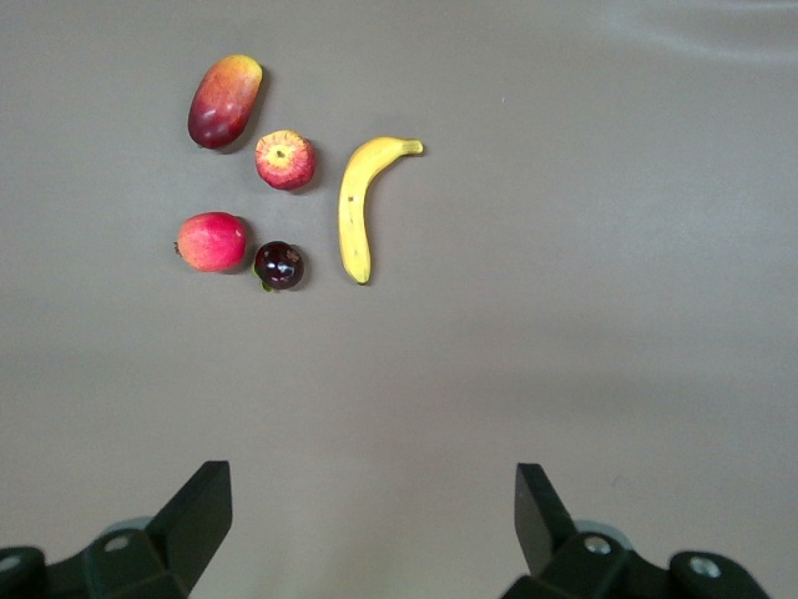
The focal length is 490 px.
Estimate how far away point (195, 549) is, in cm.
12.6
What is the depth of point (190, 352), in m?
0.66
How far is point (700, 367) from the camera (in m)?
0.64
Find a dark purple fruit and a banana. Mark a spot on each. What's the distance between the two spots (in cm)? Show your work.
Dark purple fruit: pixel (278, 267), depth ≈ 58.7 cm
Banana: pixel (378, 152), depth ≈ 58.7 cm
Difference in the image plane ≈ 18.5 cm
Depth difference = 58.7 - 58.7 = 0.0 cm
Total distance = √(difference in the image plane² + depth difference²) = √(18.5² + 0.0²) = 18.5 cm
